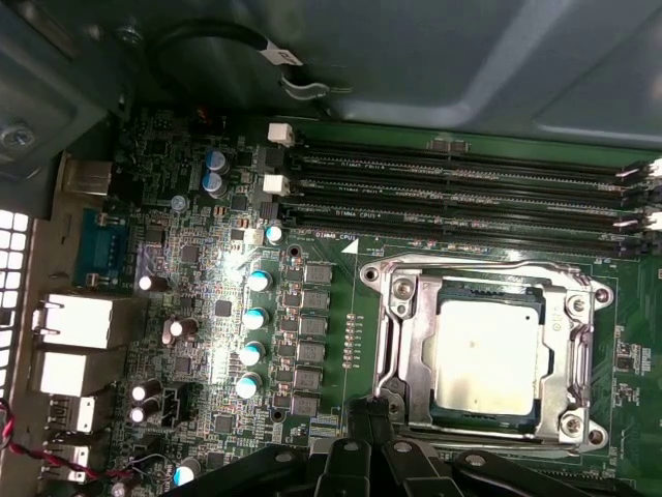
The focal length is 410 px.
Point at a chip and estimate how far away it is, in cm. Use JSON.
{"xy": [316, 273], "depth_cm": 16.2}
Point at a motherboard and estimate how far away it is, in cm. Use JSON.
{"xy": [249, 233], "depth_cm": 16.9}
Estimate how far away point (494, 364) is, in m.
0.157
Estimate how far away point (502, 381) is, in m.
0.156
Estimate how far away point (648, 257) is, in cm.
16.7
